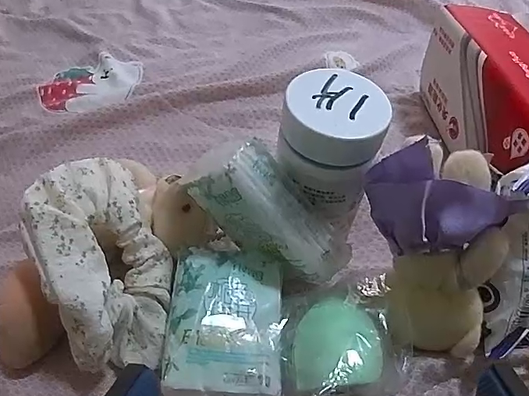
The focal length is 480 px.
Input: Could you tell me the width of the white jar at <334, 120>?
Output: Around 0.043 metres, I'd say.
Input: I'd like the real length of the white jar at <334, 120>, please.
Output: Looks like 0.063 metres.
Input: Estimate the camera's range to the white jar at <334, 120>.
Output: About 0.198 metres from the camera.
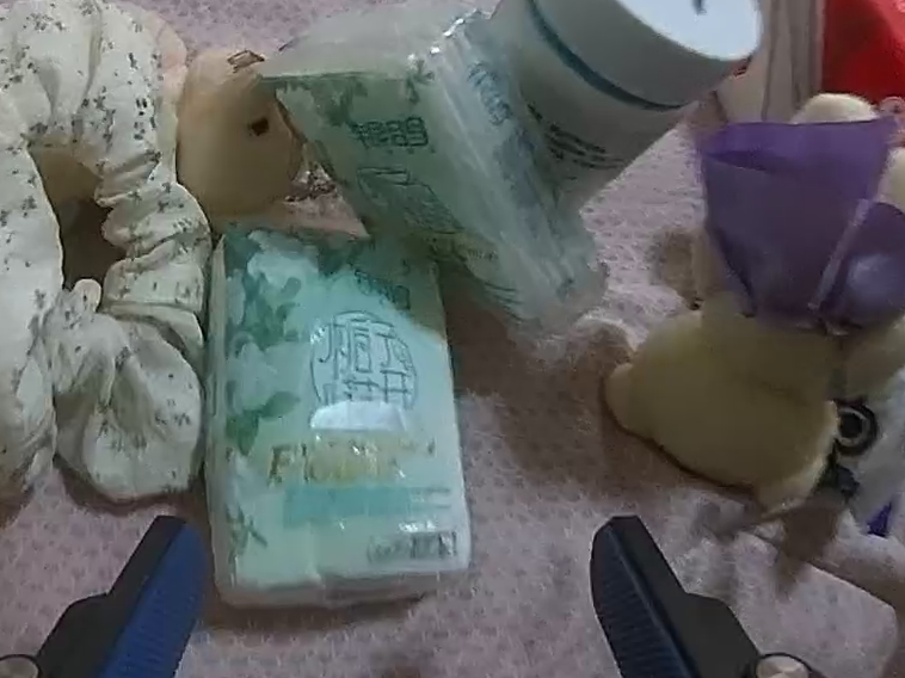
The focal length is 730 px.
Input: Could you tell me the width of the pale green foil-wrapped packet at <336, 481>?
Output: Around 0.050 metres, I'd say.
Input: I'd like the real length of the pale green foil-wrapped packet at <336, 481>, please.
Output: Looks like 0.076 metres.
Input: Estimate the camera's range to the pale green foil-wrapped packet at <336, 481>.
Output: About 0.134 metres from the camera.
